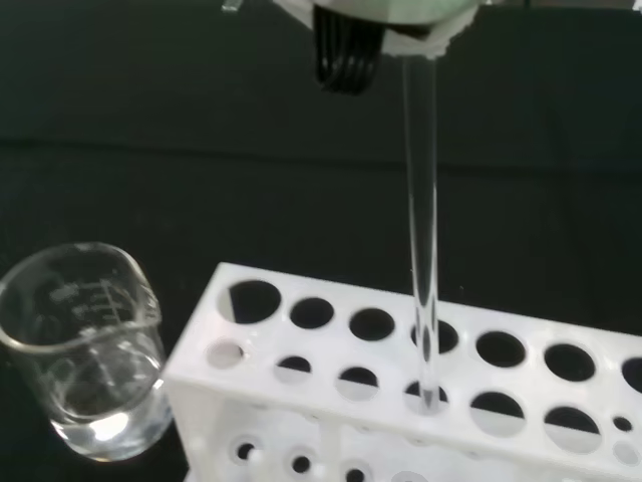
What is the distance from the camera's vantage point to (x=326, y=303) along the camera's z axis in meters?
0.295

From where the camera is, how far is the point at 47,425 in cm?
34.4

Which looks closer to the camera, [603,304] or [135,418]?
[135,418]

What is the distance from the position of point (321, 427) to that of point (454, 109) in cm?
39.0

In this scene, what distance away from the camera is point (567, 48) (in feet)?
2.130

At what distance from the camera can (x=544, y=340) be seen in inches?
10.63

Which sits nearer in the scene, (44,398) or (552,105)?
(44,398)

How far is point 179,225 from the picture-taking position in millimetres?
461

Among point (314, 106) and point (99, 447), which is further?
point (314, 106)

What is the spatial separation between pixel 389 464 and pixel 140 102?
420mm

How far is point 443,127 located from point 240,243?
22.2 cm

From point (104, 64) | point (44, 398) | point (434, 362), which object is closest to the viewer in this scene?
point (434, 362)

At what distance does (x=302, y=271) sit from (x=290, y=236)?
0.037 metres

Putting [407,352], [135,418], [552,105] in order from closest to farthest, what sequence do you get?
[407,352] < [135,418] < [552,105]

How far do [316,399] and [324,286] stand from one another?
62mm

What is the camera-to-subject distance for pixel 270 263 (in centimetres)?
43.1

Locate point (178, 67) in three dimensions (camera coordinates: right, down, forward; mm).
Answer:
(-150, -180, 634)

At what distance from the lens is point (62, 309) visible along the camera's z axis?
32.4cm

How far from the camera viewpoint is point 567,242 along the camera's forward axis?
0.440 m

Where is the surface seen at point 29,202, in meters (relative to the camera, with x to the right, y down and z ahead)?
(-0.230, -0.031, 0.483)

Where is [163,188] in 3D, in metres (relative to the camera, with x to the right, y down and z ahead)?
(-0.129, -0.043, 0.493)

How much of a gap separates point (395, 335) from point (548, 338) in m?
0.066

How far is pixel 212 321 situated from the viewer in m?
0.282
